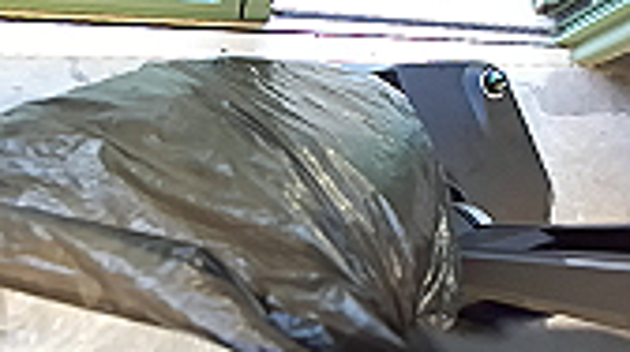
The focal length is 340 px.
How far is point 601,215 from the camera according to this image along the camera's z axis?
3.601 ft

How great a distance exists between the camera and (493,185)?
556 mm

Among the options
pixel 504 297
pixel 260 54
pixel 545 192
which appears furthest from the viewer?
pixel 260 54

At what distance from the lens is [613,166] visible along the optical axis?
1.15 metres

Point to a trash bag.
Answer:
[283,189]

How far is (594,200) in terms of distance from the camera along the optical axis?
3.614ft

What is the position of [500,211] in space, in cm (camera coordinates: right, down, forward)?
(29.9, 5.8, 54.8)

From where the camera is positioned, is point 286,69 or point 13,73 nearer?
point 286,69

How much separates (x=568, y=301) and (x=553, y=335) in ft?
0.39

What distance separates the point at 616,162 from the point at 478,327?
1.33 m

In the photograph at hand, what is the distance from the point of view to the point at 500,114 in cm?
59.6

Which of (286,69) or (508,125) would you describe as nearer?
(286,69)

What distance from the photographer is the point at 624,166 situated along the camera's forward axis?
3.842ft

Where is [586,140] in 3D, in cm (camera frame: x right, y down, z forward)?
(90.8, -11.9, 113.6)

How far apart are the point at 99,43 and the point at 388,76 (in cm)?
58.9

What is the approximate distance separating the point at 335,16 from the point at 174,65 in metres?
0.73

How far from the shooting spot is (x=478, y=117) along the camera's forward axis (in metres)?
0.58

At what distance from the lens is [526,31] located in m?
1.09
